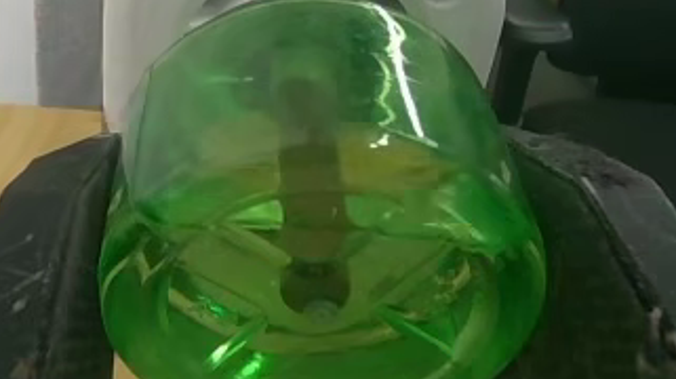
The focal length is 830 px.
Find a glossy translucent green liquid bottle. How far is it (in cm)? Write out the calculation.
Position in the image: (323, 262)
Opposite edges: (110, 213), (529, 213)
Apparent size = 529 − 110 = 419 px
Actual size ≈ 3.8 cm
Distance from the camera = focal length × actual size / apparent size = 830 × 3.8 / 419 = 7.5 cm
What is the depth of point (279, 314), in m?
0.078
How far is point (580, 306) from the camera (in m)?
0.072
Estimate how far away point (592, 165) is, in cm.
7.8
